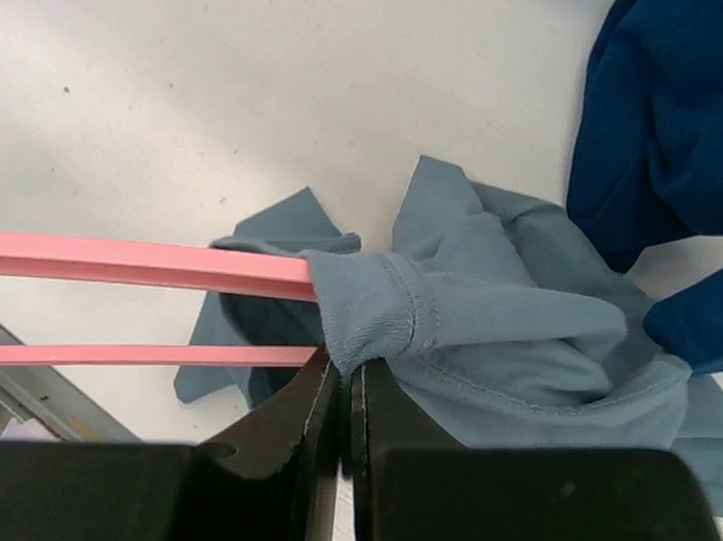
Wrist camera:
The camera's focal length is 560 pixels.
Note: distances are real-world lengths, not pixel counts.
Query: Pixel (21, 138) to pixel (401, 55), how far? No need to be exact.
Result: 37 centimeters
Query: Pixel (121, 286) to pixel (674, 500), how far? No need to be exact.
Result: 51 centimeters
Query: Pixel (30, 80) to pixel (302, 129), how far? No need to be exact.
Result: 28 centimeters
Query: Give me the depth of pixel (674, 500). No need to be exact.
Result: 3 centimeters
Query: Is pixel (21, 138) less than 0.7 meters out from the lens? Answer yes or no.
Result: yes
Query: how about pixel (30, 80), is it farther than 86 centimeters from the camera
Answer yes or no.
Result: no
